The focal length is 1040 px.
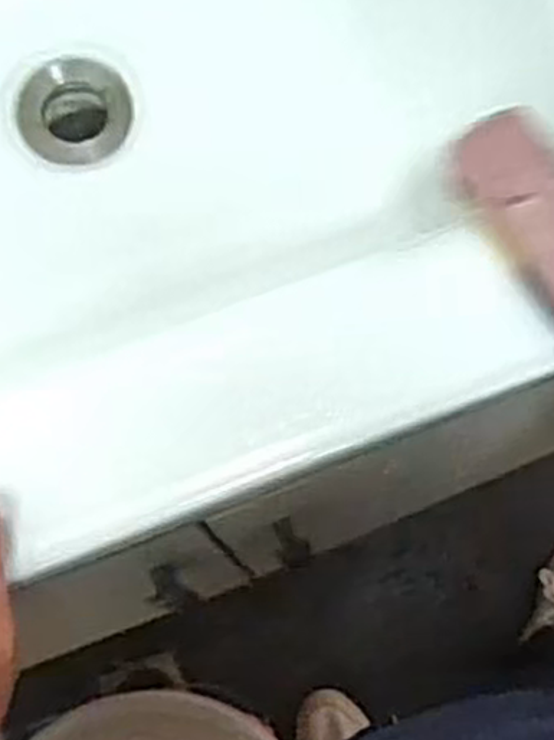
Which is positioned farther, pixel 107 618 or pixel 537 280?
pixel 107 618

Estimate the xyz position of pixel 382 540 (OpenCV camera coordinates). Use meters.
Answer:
(0.132, 0.215, 1.287)

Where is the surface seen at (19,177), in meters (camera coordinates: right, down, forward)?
(-0.136, -0.100, 0.603)

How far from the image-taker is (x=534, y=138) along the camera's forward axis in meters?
0.42

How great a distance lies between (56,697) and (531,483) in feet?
2.12

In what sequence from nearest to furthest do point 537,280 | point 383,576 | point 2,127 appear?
point 537,280
point 2,127
point 383,576

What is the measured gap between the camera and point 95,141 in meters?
0.61

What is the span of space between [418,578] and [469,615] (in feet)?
0.26

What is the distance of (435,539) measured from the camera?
126.2 cm

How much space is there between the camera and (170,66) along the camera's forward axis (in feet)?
1.99

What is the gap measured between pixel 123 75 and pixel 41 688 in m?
0.89

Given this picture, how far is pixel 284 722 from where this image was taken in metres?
1.29

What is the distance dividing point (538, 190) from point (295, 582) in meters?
0.95

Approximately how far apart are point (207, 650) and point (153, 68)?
0.87 metres

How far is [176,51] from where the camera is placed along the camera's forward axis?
604mm

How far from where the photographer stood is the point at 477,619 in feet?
4.09

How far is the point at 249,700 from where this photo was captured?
129.8cm

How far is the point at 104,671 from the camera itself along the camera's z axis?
50.98 inches

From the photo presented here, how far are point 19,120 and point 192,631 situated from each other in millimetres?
848

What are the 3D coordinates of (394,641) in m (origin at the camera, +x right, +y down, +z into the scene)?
(0.148, 0.341, 1.271)

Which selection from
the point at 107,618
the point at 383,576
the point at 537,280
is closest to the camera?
the point at 537,280

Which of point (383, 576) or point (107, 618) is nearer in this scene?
point (107, 618)

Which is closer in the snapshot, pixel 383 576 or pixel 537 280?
pixel 537 280
